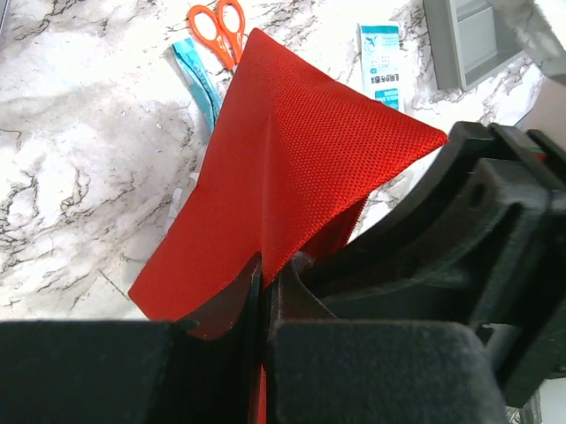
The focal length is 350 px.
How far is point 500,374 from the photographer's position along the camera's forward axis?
11.9cm

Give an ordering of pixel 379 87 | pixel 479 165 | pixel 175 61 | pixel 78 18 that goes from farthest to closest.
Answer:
pixel 379 87 → pixel 175 61 → pixel 78 18 → pixel 479 165

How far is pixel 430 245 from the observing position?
0.377 feet

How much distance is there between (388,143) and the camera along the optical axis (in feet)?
0.367

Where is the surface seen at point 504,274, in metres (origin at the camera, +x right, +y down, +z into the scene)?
(0.064, 0.017, 0.101)

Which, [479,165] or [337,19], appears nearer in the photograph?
[479,165]

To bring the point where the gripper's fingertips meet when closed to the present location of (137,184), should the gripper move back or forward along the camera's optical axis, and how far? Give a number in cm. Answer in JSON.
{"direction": "forward", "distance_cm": 9.0}

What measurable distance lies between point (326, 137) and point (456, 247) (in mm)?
54

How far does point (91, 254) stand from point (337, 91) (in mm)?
193

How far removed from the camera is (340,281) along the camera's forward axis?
0.143m

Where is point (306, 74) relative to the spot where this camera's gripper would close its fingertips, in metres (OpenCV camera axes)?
(0.016, -0.080, 0.001)

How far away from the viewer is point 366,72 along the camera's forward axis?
0.338 m

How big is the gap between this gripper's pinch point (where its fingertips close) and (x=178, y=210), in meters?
0.133

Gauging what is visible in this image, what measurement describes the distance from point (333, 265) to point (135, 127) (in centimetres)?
16.9

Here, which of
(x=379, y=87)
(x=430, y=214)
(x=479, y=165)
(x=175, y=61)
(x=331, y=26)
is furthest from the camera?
(x=379, y=87)

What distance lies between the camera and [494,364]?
0.391 ft

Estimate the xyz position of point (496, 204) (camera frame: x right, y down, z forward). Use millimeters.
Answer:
(56, -3, 91)

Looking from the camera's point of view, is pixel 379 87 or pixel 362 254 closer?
pixel 362 254

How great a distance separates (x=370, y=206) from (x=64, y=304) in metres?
0.289

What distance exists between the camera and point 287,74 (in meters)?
0.151

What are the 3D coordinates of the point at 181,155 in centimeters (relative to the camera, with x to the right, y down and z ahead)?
(-7.6, -4.4, 25.3)

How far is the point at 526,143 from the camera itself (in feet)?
0.381

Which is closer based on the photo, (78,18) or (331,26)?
(78,18)

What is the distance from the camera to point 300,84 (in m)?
0.143

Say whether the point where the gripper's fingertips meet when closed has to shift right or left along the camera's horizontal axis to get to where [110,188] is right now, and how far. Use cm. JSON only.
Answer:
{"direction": "left", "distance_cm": 11.0}

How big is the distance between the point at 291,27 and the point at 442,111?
0.755 feet
